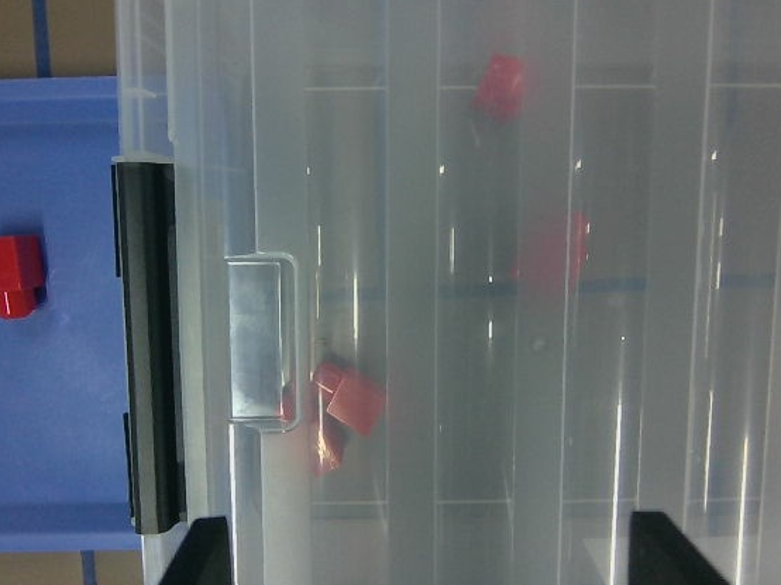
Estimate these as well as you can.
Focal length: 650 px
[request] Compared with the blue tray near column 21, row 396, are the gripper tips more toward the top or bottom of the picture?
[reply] bottom
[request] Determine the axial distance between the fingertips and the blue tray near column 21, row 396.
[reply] 319 millimeters
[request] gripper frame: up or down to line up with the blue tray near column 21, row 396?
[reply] down
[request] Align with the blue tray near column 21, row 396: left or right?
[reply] left
